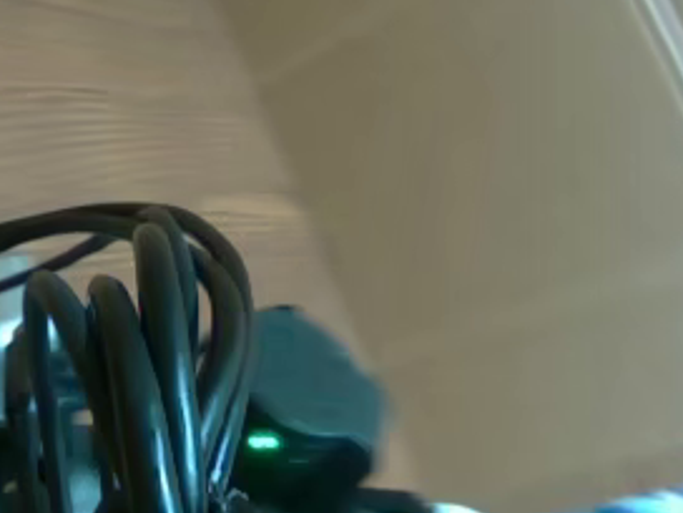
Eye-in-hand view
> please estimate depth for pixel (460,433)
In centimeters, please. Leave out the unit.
100.7
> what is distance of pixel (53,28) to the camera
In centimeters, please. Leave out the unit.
68.3
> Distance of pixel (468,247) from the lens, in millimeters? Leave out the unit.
973
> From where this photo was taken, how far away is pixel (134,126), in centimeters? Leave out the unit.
74.1
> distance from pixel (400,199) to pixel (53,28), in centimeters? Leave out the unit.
46.1
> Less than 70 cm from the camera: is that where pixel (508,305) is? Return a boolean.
false
